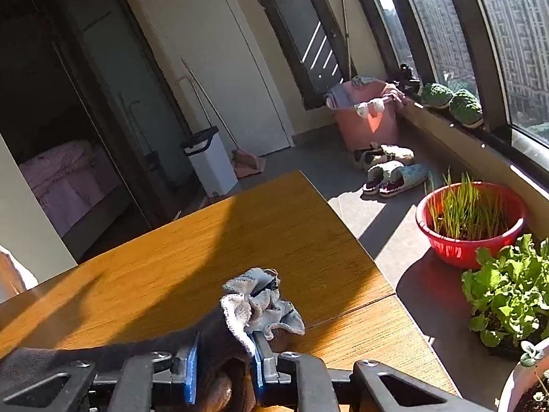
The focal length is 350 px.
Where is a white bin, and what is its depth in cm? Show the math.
Pixel: (207, 154)
Opposite edges: (194, 170), (228, 156)
Span in the image = sqrt((228 - 194)^2 + (170 - 156)^2) = 37 px
True span: about 23.2 cm
Distance from the camera = focal length * true span / span in the image = 350 * 23.2 / 37 = 219.5 cm
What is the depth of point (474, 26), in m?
0.701
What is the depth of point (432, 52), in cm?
127.8
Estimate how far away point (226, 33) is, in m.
2.055
